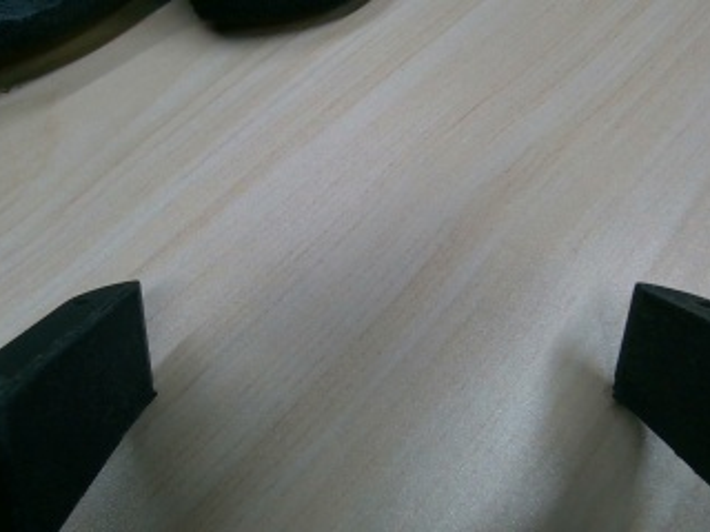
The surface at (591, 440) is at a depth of 3.7 inches.
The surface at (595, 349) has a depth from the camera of 4.1 inches.
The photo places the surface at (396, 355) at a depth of 4.0 inches.
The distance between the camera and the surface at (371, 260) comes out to 4.4 inches.
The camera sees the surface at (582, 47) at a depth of 5.7 inches.
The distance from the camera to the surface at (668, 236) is 4.6 inches.
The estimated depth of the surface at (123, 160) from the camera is 4.8 inches.
